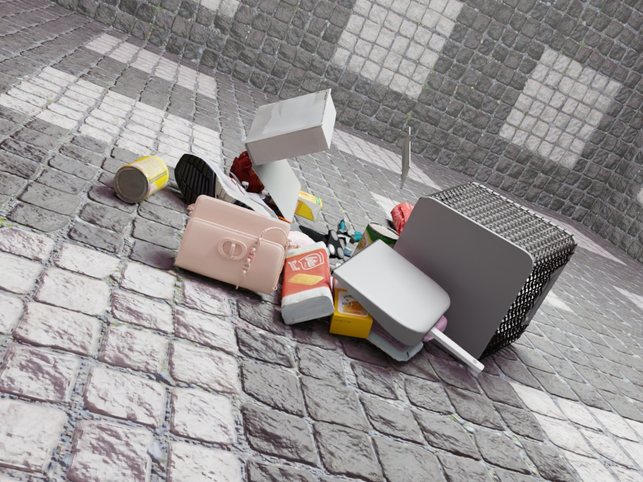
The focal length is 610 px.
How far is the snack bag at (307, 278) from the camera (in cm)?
98.6
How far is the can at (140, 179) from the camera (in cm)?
109.0
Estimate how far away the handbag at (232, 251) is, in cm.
98.6
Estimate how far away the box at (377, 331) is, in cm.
100.9
